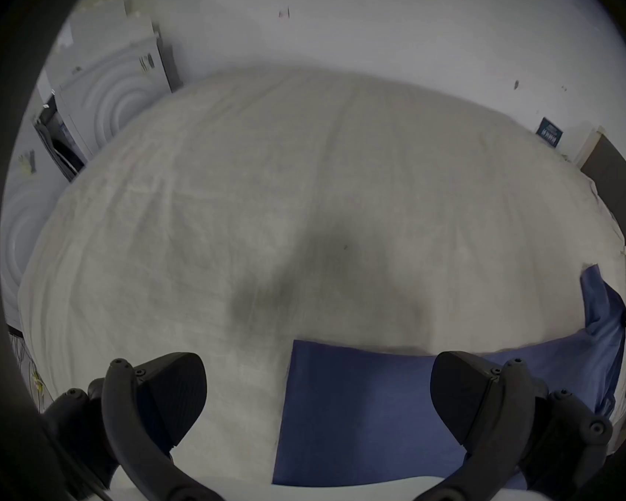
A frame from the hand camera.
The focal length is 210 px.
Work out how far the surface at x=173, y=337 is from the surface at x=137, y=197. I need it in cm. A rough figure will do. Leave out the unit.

23

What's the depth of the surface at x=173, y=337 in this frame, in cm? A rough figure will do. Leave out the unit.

15

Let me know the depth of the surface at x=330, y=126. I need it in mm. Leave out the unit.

306

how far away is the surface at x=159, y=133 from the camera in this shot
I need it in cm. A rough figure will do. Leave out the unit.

35

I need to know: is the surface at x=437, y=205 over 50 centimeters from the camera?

No

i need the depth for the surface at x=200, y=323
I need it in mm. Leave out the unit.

158

